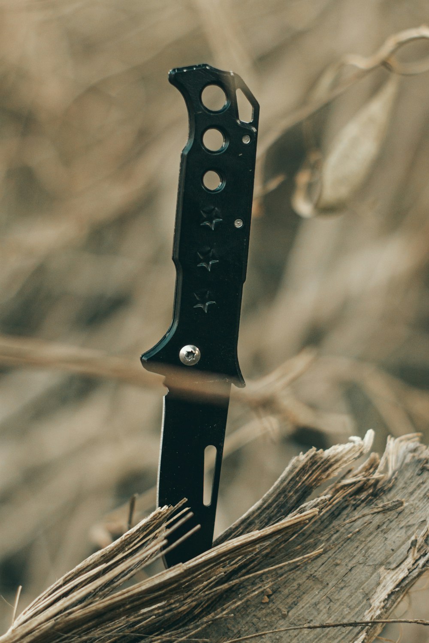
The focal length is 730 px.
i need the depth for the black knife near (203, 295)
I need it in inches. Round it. About 11 inches.
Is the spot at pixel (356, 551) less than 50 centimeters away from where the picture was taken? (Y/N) Y.
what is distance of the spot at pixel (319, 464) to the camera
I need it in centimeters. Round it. About 28 centimeters.
